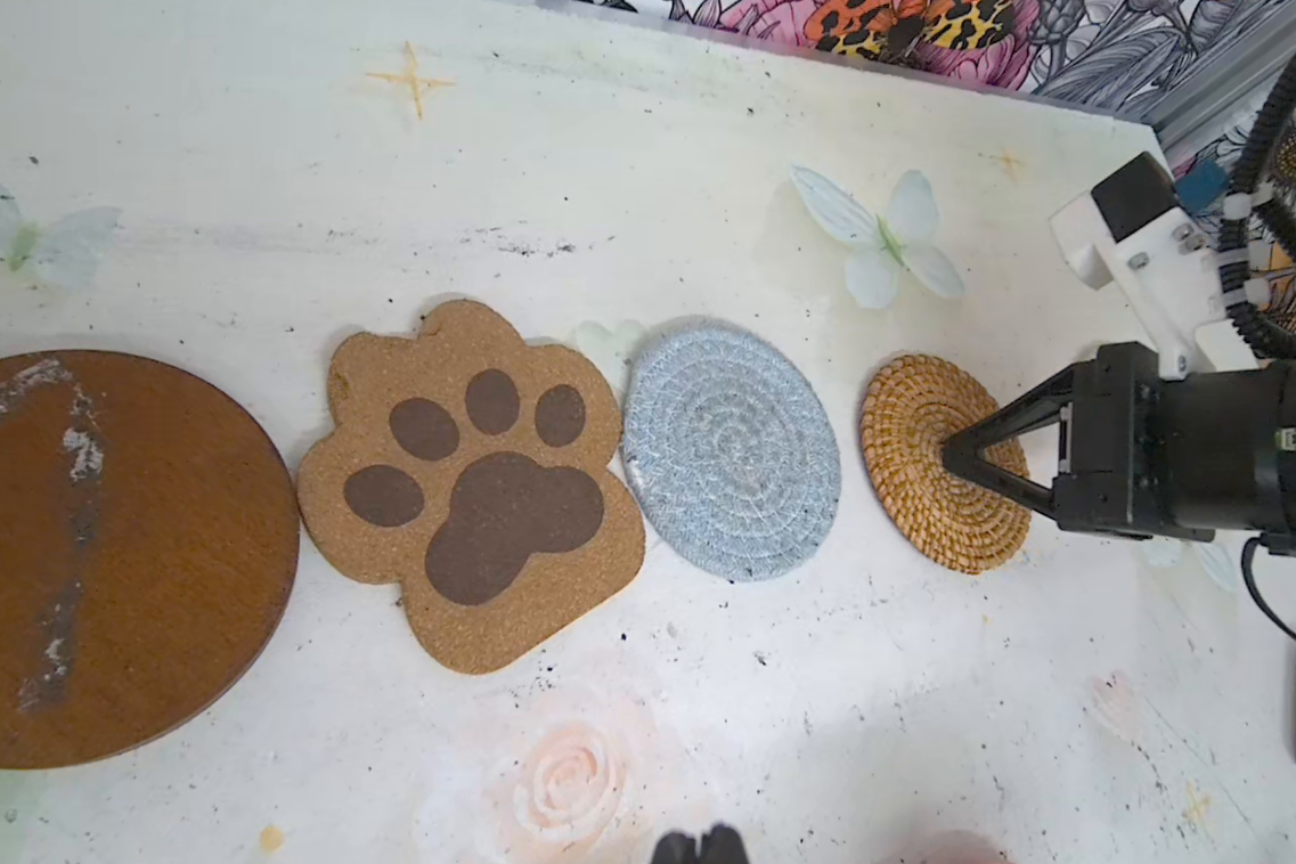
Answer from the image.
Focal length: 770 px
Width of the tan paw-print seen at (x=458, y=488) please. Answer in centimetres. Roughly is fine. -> approximately 12 cm
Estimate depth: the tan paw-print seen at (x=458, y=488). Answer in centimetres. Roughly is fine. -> approximately 27 cm
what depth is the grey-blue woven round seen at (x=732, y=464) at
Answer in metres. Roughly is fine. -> approximately 0.33 m
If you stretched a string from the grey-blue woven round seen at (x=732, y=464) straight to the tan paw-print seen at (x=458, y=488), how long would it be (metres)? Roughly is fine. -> approximately 0.11 m
